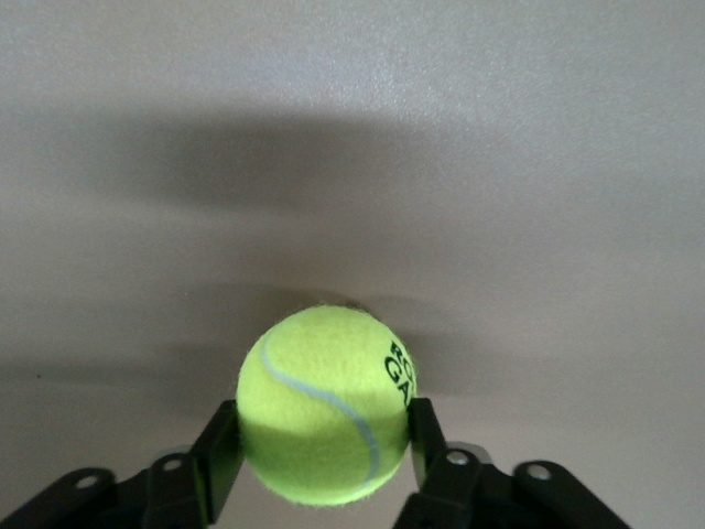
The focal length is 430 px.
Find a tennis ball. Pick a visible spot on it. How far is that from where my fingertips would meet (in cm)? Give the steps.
Where the fingertips would meet: at (326, 421), depth ≈ 16.4 cm
Tennis ball: at (326, 382), depth ≈ 13.1 cm
Ahead = object depth − fingertip depth = 13.1 − 16.4 = -3.3 cm
Right of the fingertips ≈ 0.2 cm
Down from the fingertips ≈ -2.4 cm
Distance = √(ahead² + right² + down²) = √((-3.3)² + 0.2² + (-2.4)²) = 4.1 cm
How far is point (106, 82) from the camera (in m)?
0.14
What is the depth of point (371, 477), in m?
0.13
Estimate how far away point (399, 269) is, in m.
0.17
